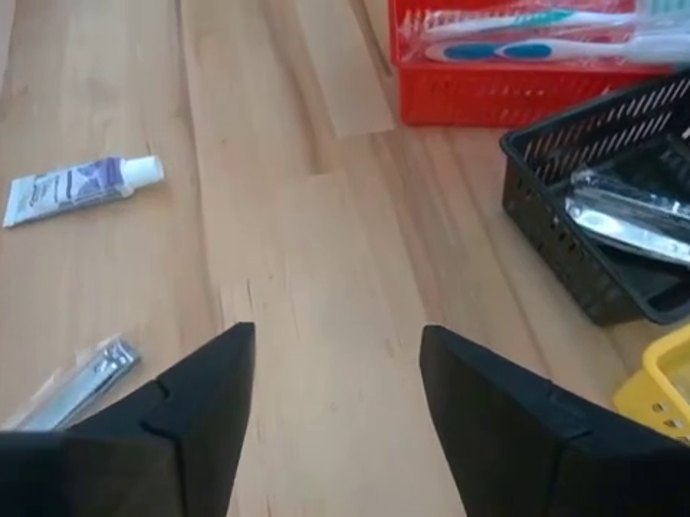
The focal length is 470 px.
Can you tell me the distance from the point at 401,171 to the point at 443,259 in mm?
65

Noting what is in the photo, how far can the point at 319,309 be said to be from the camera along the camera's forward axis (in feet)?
0.829

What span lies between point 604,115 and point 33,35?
0.413 metres

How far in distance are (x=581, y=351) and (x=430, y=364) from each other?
0.583 feet

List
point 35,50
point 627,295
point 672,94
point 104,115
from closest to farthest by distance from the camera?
1. point 627,295
2. point 672,94
3. point 104,115
4. point 35,50

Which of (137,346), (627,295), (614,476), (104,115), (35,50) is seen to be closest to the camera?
(614,476)

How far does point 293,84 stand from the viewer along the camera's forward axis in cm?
33.4

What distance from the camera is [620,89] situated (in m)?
0.262

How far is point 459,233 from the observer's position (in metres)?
0.279

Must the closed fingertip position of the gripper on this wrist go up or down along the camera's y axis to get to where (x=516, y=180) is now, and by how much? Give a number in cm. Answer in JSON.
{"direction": "up", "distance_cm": 5.9}

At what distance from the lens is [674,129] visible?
12.17 inches

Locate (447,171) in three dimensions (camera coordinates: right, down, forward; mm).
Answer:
(64, -54, 300)

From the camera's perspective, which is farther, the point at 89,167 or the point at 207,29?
the point at 207,29

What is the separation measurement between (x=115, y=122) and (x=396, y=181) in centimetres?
19.6

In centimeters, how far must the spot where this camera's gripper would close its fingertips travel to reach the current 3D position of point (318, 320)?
14.1

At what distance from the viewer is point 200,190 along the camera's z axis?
286 millimetres

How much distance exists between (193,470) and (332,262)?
0.209m

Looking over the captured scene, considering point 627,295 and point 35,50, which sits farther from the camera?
point 35,50

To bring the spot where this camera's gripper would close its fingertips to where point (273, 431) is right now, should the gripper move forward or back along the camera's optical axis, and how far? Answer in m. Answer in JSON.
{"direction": "forward", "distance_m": 0.112}

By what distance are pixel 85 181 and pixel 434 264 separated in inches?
8.33

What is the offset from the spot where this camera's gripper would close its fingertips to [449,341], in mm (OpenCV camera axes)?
(20, -3, -13)

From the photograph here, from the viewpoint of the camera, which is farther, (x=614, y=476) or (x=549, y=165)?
(x=549, y=165)

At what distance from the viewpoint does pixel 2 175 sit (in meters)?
0.287

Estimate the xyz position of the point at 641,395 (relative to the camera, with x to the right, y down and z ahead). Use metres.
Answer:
(0.123, 0.057, 0.205)

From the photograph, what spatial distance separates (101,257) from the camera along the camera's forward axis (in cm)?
26.1

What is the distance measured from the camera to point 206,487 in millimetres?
66

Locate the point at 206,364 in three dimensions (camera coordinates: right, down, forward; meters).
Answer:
(-0.024, 0.018, 0.078)
